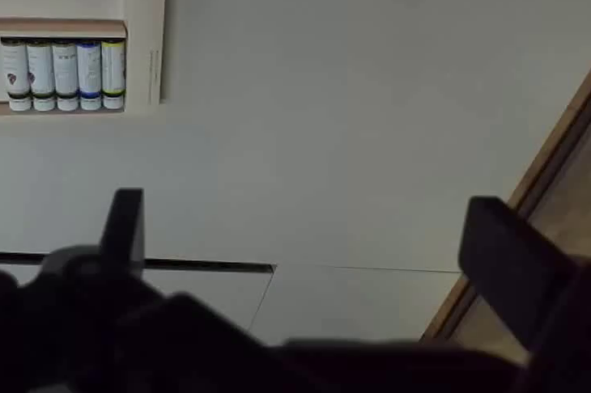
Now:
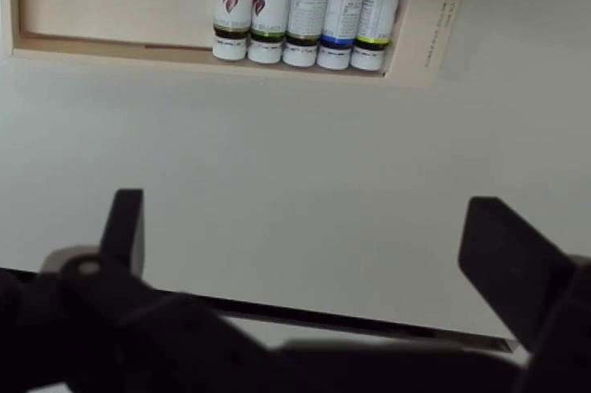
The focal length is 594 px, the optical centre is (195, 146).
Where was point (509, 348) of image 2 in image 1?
[273, 269]
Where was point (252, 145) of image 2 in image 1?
[54, 157]
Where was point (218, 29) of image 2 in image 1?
[9, 93]
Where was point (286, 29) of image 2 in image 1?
[53, 90]
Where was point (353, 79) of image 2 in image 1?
[104, 114]
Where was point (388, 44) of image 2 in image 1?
[122, 92]
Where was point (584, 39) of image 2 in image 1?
[261, 73]
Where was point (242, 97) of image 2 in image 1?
[40, 128]
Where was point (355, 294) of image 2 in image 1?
[150, 244]
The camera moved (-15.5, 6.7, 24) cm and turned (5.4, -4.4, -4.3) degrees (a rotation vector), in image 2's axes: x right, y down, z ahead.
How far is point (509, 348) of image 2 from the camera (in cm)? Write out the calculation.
In image 1: (273, 269)
Lens distortion: small
With the camera's turn undone = (273, 269) rotated by (-5.4, 4.4, 4.3) degrees = (311, 338)
Shift in x = 311 - 509 = -198 px
Pixels from centre = 311 - 195 = 116 px
Depth = (focal length * move right - pixels from centre * move ahead) / shift = (594 * (-15.5) - 116 * 24) / (-198) = (-9207 - 2784) / (-198) = -11991 / (-198) = 60.6 cm
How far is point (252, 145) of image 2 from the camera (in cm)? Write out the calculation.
In image 1: (54, 157)
Lens distortion: small
With the camera's turn undone = (54, 157) rotated by (-5.4, 4.4, 4.3) degrees = (98, 204)
Shift in x = 98 - 252 = -154 px
Pixels from centre = 98 - 195 = -97 px
Depth = (focal length * move right - pixels from centre * move ahead) / shift = (594 * (-15.5) - (-97) * 24) / (-154) = (-9207 - (-2328)) / (-154) = -6879 / (-154) = 44.7 cm
